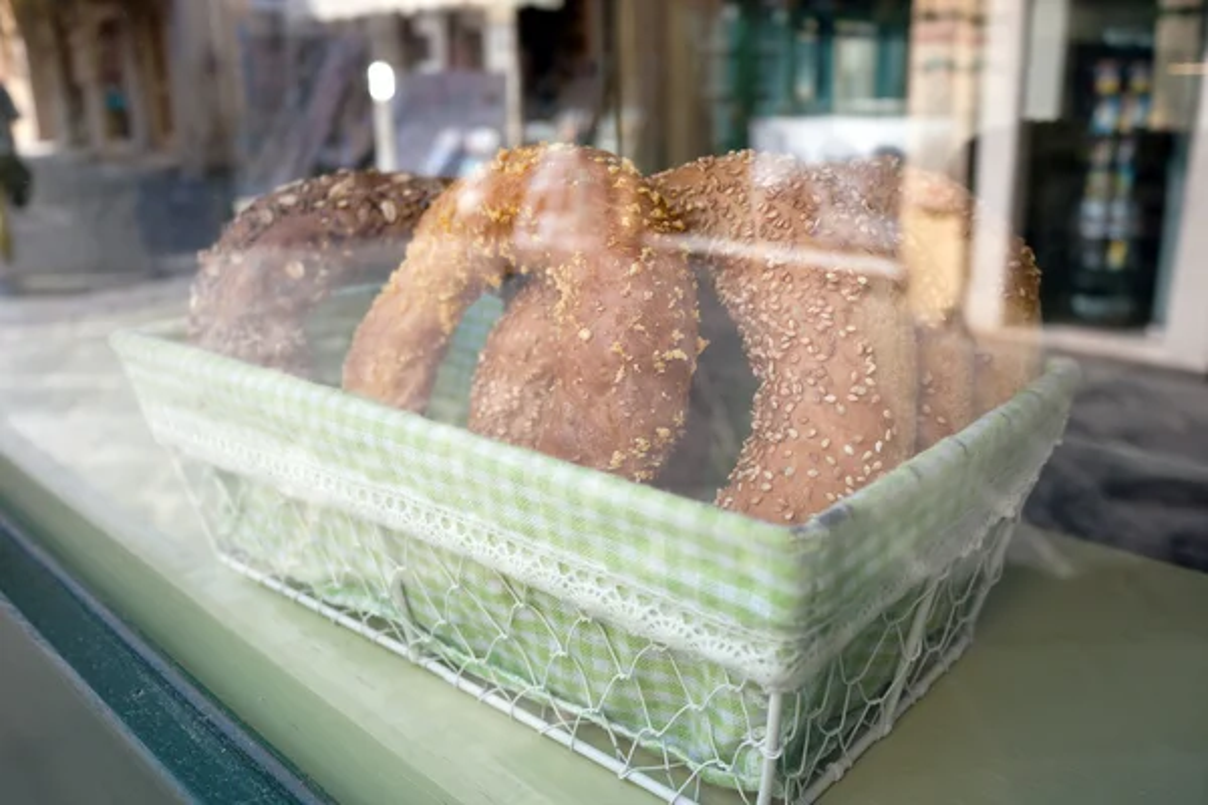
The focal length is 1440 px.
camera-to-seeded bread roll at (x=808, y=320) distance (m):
0.48
